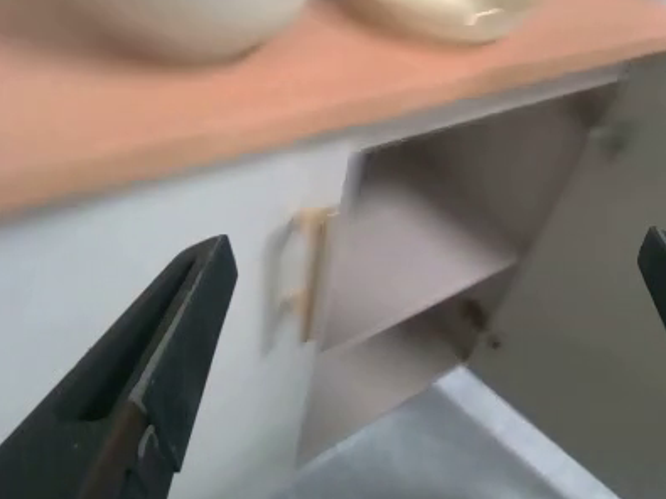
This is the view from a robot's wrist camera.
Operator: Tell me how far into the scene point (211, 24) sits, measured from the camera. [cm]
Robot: Estimated at 28 cm.
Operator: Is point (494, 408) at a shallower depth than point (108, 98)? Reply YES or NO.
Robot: NO
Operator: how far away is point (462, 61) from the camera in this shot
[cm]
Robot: That's 37 cm.
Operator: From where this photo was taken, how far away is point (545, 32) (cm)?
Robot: Its depth is about 44 cm.
